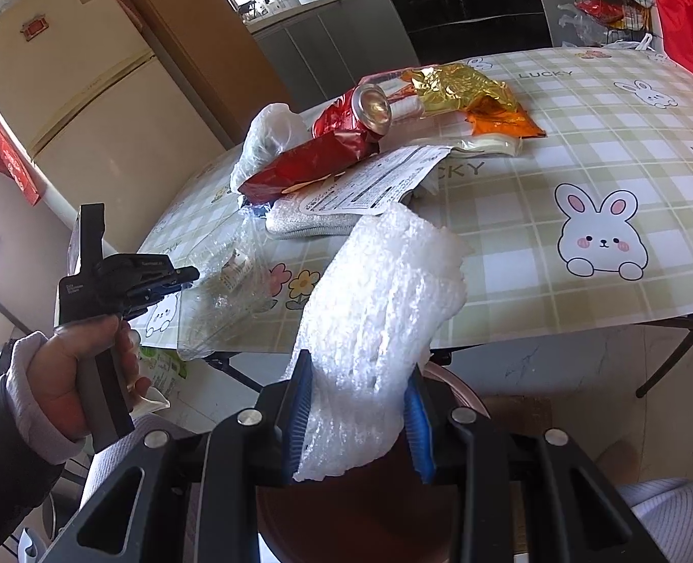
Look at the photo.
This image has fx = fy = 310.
Tell me the distance between the camera and pixel (518,97). Measure in mm. -> 312
Camera distance of pixel (294,179)? Measure in mm. -> 293
Depth to pixel (96,170), please. Measure in mm. -> 563
In the actual world, pixel (123,389) is how far from pixel (493,124)? Measure in mm. -> 425
Length of the straight line joining pixel (376,19) and pixel (367,441)? Measure in mm. -> 2252
What distance is there between pixel (294,179) and pixel (518,97)? Measure in mm. -> 309
